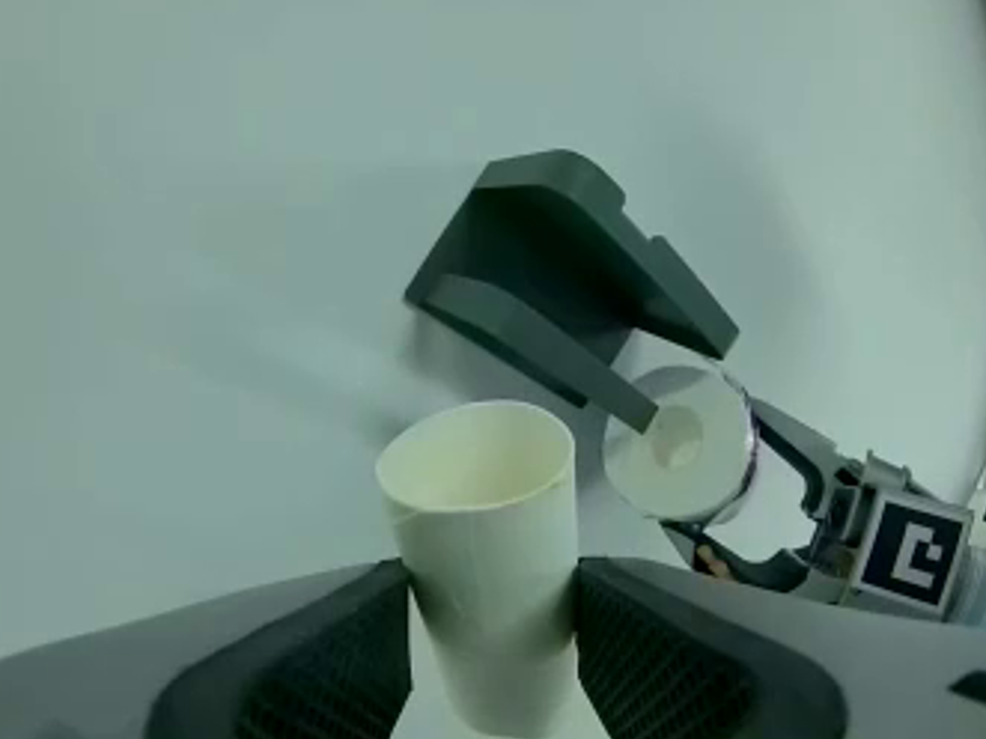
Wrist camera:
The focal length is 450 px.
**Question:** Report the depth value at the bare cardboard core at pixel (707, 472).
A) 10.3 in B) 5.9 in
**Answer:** A

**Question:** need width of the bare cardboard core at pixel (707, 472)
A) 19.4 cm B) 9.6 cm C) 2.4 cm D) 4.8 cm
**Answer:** B

